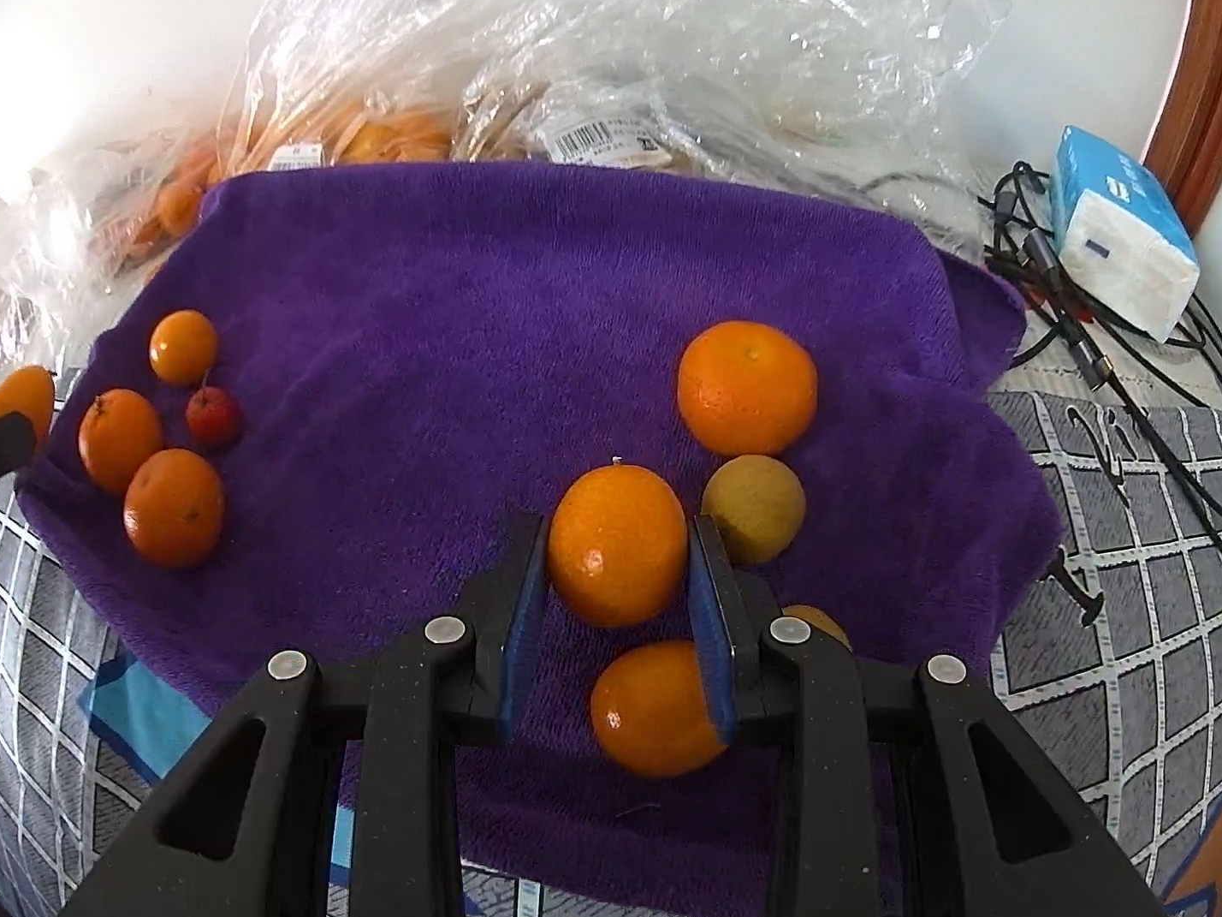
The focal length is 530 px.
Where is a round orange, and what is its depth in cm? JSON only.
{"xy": [617, 544], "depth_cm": 10.3}
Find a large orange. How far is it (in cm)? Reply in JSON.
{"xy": [747, 386], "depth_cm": 13.4}
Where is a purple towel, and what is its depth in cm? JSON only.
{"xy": [521, 293], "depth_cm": 19.4}
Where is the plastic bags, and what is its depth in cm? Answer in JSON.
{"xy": [607, 27], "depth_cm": 21.5}
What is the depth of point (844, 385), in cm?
16.2
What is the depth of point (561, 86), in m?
0.212
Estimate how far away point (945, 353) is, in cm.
13.2
